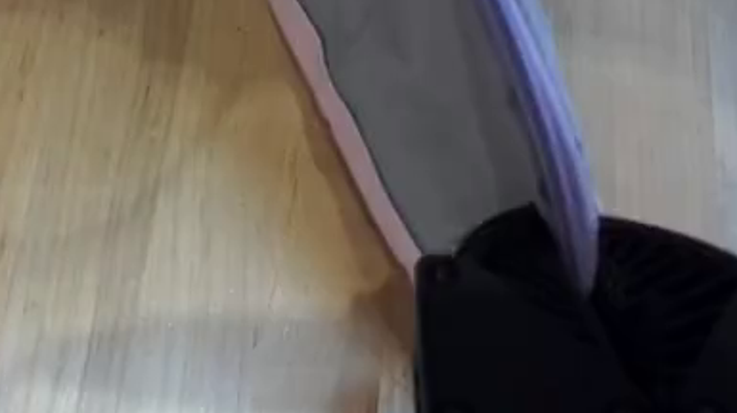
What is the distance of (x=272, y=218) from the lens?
0.273 metres

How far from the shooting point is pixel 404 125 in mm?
206

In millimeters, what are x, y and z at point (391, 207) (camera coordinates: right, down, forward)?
(7, 0, 215)

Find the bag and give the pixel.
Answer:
(425, 52)

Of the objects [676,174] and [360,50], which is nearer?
[360,50]

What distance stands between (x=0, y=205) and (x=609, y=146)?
0.796 feet

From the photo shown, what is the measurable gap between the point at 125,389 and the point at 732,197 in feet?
0.837

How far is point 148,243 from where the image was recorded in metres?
0.267

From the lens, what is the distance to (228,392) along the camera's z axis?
25.6 centimetres

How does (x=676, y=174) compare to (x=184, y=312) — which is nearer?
(x=184, y=312)

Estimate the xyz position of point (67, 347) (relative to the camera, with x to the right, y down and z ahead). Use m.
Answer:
(-0.107, 0.050, 0.256)

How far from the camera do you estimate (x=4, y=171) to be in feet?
0.883

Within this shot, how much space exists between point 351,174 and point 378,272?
0.041 m

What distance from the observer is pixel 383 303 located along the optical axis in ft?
0.882

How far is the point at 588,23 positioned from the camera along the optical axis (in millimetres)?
308

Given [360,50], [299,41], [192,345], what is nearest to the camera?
[360,50]

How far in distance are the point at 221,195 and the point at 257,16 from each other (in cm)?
7.9

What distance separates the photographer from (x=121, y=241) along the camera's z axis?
266 mm
